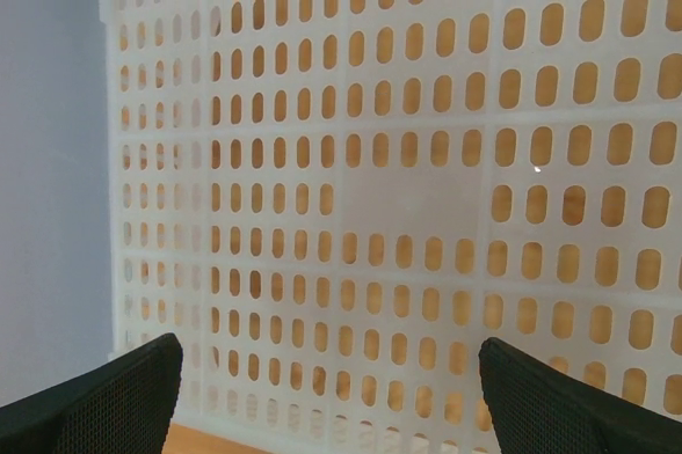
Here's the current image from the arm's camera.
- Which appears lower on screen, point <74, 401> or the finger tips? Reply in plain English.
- In the image, point <74, 401> appears lower than the finger tips.
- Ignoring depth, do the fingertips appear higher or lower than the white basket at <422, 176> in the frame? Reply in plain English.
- The fingertips are lower in the frame.
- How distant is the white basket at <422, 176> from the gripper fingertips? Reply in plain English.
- Close to 127 millimeters.
